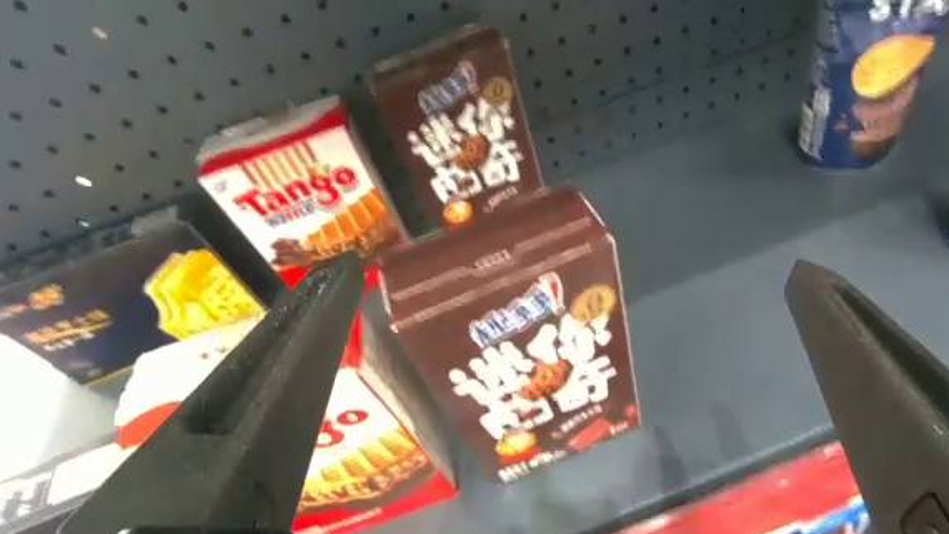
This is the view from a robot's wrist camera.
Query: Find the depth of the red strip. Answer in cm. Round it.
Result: 30 cm
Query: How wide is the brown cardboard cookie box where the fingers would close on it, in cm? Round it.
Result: 9 cm
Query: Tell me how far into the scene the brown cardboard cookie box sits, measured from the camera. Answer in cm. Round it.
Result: 23 cm
